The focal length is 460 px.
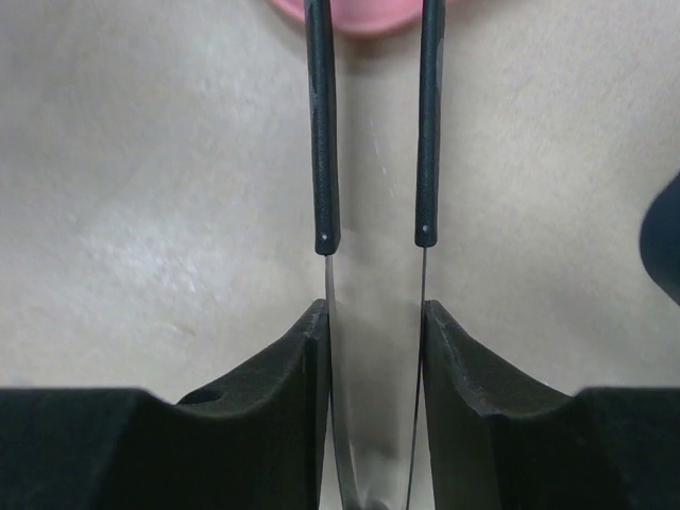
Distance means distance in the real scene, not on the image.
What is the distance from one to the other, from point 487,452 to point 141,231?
0.128 meters

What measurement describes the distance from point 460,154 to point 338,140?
3.9cm

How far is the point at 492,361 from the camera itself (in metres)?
0.091

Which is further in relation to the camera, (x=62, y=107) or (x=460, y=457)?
(x=62, y=107)

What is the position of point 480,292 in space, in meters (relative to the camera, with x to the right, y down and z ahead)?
(0.048, 0.013, 0.153)

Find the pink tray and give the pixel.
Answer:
(370,14)

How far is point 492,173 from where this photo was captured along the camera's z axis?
147 millimetres

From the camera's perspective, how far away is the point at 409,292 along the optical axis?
15.3 centimetres

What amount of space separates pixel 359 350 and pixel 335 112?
77 mm

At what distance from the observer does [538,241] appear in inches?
5.90

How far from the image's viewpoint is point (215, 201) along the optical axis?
151mm

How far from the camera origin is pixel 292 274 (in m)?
0.154

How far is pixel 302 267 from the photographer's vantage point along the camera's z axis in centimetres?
15.3

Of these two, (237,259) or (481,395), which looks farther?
(237,259)

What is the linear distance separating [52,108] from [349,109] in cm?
9.0

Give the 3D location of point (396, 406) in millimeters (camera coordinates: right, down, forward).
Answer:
(20, 53, 159)

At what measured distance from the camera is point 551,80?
0.467 feet
